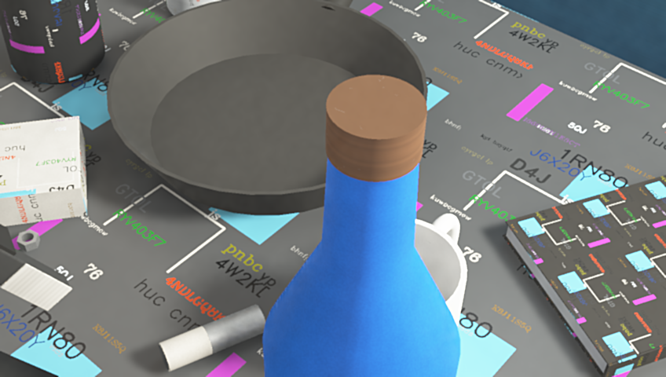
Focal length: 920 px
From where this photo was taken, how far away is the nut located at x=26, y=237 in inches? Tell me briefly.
Somewhere near 25.0 inches.

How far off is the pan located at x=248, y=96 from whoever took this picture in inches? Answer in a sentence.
It's about 29.4 inches away.

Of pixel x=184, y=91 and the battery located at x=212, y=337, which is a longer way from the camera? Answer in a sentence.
Pixel x=184, y=91 is further.

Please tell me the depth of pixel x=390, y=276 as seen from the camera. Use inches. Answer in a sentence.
That's 12.1 inches.

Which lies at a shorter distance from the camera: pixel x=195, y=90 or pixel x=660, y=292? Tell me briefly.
Pixel x=660, y=292, I think.

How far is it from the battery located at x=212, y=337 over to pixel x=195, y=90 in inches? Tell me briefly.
About 10.2 inches.

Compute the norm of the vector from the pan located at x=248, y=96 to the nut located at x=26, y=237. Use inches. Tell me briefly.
Close to 8.3 inches.

